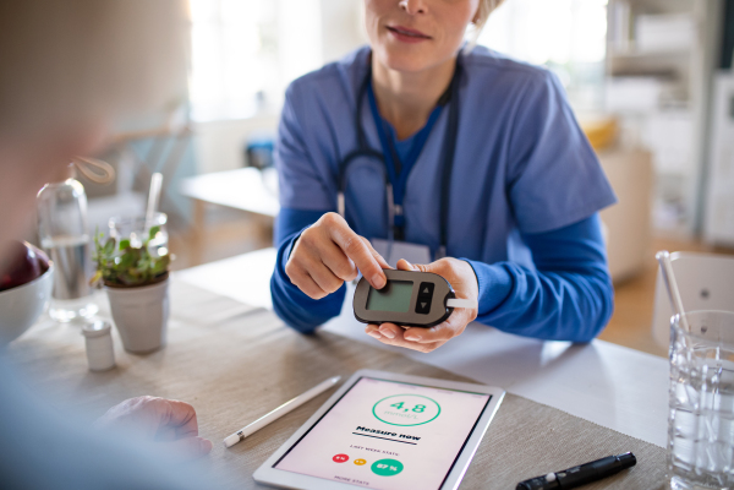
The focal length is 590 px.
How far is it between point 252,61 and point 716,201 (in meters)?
3.99

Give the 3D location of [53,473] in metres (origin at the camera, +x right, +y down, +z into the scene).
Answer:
(-0.22, 0.16, 0.42)

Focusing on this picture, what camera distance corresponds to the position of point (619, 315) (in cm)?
272

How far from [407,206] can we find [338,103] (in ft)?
0.84

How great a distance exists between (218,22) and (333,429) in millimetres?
5180

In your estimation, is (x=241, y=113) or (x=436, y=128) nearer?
(x=436, y=128)

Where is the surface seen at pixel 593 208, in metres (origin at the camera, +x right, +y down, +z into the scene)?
(0.39, -0.06, 1.02)

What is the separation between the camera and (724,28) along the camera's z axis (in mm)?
3977

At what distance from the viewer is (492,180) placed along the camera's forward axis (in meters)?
1.12

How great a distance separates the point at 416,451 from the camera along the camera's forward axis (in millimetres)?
638

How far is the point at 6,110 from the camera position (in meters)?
0.31

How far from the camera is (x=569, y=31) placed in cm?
544

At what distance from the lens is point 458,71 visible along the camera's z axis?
1.16 metres

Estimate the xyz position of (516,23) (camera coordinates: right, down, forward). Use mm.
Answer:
(1490, -2195, 5910)

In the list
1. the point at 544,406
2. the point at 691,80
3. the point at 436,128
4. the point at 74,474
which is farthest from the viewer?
the point at 691,80

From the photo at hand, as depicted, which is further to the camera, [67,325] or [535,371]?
[67,325]

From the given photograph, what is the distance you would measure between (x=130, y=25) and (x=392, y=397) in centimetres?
56

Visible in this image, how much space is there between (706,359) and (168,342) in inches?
29.7

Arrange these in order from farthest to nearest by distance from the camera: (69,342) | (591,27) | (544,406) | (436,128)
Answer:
(591,27)
(436,128)
(69,342)
(544,406)

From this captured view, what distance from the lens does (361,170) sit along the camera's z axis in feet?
3.90

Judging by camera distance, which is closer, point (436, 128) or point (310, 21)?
point (436, 128)

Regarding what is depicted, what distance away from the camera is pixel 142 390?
0.80 metres

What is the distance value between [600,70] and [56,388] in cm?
549
